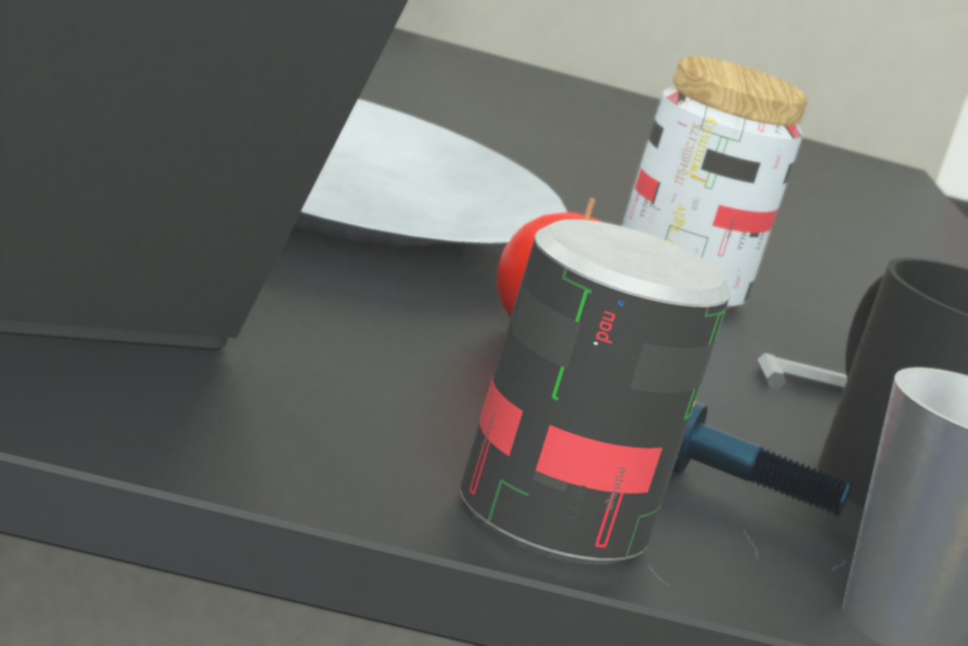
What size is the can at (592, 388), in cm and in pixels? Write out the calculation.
True size ≈ 12.6 cm
Edge pixels: (539, 554), (643, 232)
Size in pixels = √((643 − 539)² + (554 − 232)²) = 338 px
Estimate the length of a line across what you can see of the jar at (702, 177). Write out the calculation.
True size ≈ 7.5 cm
Edge pixels: (643, 157), (779, 203)
Size in pixels = √((779 − 643)² + (203 − 157)²) = 144 px
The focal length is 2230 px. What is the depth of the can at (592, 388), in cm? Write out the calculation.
Depth = focal length × true size ÷ size in pixels = 2230 × 12.6 ÷ 338 = 83.1 cm
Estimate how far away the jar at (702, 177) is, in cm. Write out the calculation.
Depth = focal length × true size ÷ size in pixels = 2230 × 7.5 ÷ 144 = 116.1 cm
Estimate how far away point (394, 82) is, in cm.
148.0
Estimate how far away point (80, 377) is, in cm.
84.8
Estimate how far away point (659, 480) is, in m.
0.81
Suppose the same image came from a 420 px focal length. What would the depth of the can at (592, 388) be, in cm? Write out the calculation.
Depth = focal length × true size ÷ size in pixels = 420 × 12.6 ÷ 338 = 15.7 cm
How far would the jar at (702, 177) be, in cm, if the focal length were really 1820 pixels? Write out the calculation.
Depth = focal length × true size ÷ size in pixels = 1820 × 7.5 ÷ 144 = 94.8 cm
